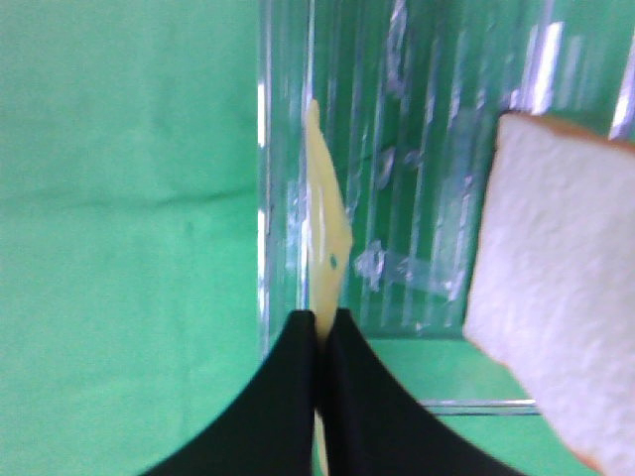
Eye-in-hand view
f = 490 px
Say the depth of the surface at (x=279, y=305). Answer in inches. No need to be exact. 10 inches
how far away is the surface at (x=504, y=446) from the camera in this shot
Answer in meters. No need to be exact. 0.29 meters
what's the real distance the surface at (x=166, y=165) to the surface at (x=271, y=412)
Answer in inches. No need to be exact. 7 inches
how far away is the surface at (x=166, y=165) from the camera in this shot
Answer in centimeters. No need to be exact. 23 centimeters
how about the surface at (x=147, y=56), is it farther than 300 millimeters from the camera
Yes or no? no
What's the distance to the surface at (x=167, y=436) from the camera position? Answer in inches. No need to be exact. 11 inches
